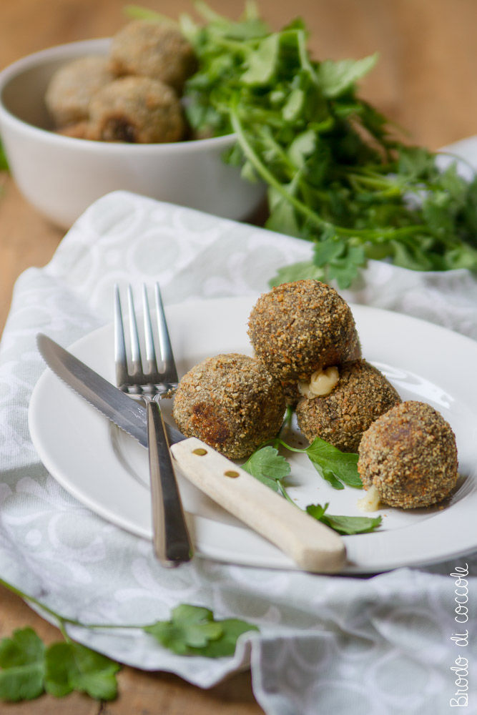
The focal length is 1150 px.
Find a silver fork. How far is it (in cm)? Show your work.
Location: (157, 438)
Edges: (129, 286), (176, 565)
Span in the image = √((176 − 129)² + (565 − 286)²) = 283 px
Real span ≈ 12.8 cm
Distance = focal length × real span ÷ span in the image = 1150 × 12.8 ÷ 283 = 52.0 cm
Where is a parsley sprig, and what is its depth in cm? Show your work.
Location: (327, 470)
Edges: (259, 448), (380, 517)
Span in the image = √((380 − 259)² + (517 − 448)²) = 139 px
Real span ≈ 6.4 cm
Distance = focal length × real span ÷ span in the image = 1150 × 6.4 ÷ 139 = 52.9 cm
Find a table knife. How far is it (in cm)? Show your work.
Location: (209, 470)
Edges: (37, 342), (342, 567)
Span in the image = √((342 − 37)² + (567 − 342)²) = 379 px
Real span ≈ 16.2 cm
Distance = focal length × real span ÷ span in the image = 1150 × 16.2 ÷ 379 = 49.2 cm
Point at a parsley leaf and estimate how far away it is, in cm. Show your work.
Location: (199, 633)
Edges: (144, 628), (256, 630)
Span in the image = √((256 − 144)² + (630 − 628)²) = 112 px
Real span ≈ 4.5 cm
Distance = focal length × real span ÷ span in the image = 1150 × 4.5 ÷ 112 = 46.2 cm
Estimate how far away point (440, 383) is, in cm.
59.4
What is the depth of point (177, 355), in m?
0.622
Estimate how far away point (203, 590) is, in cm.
48.3
